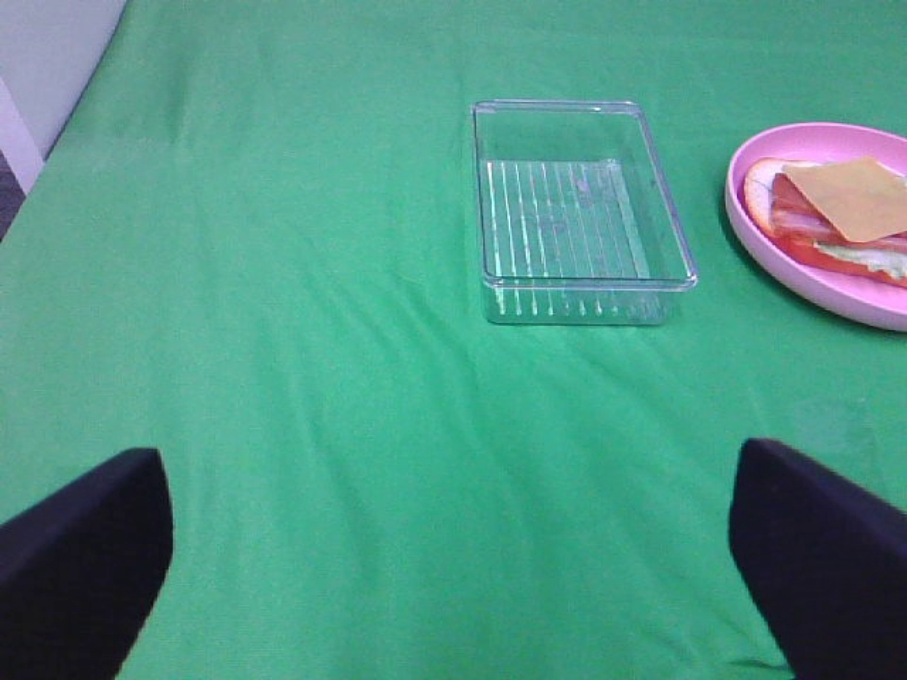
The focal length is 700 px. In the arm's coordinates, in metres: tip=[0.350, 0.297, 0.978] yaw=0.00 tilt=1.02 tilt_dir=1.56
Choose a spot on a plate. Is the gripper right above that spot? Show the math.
Plate: pixel (873, 303)
Spot straight below the gripper: below the image
Offset right in the image ≈ 0.283 m
Offset up in the image ≈ 0.233 m
Image right, in the arm's axes = (cos(yaw), sin(yaw)) = (cos(0.00), sin(0.00)) = (1.000, 0.000)
Image up, in the arm's axes = (-sin(yaw), cos(yaw)) = (0.000, 1.000)
Move = offset right · image right + offset up · image up = 0.283 · (1.000, 0.000) + 0.233 · (0.000, 1.000) = (0.283, 0.233) m
New position = tip + move = (0.350, 0.297) + (0.283, 0.233) = (0.633, 0.530) m
Length of the move = √(0.283² + 0.233²) = 0.367 m
Lined up (within 0.02 m)? 0.367 ≥ 0.02, so no
